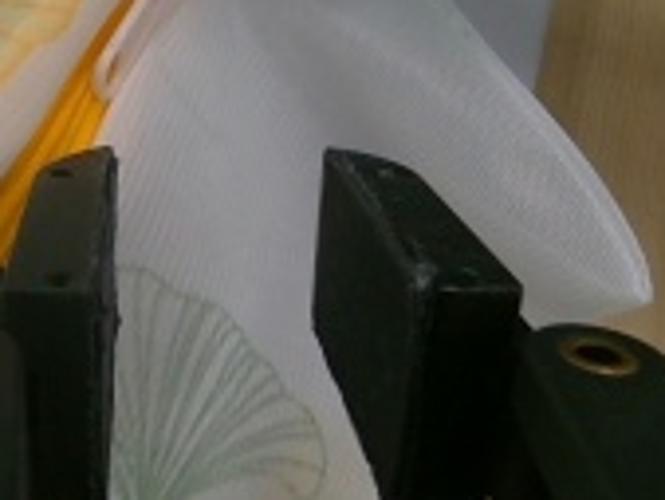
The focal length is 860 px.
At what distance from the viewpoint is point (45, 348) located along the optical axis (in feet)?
0.240

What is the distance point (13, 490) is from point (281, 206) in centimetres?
10.9

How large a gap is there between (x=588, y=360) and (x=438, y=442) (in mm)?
14

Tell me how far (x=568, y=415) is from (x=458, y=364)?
1.1cm

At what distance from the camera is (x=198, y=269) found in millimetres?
149

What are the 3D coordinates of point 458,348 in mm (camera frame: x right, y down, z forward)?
(10, 8, 75)

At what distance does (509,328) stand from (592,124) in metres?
0.195

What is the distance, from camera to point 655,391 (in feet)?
0.230

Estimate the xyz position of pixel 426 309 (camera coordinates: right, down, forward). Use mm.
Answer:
(7, 5, 74)

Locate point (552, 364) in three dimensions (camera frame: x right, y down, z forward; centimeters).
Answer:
(1.6, 0.9, 7.2)

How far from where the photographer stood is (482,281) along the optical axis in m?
0.075

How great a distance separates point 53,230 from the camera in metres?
0.082

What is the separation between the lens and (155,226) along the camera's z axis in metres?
0.142

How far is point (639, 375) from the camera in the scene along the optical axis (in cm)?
7.2

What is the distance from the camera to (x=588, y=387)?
6.9 centimetres

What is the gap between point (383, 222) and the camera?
8.3 centimetres
